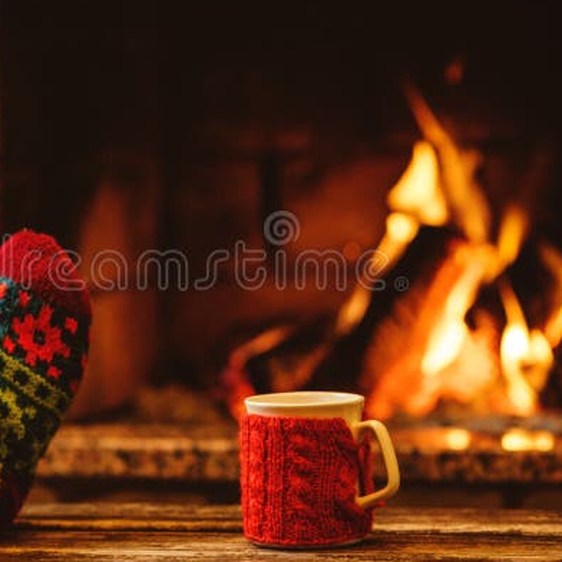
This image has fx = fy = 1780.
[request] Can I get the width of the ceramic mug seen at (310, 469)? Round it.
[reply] 0.09 m
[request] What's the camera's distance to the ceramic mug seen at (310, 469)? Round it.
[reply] 1.08 m
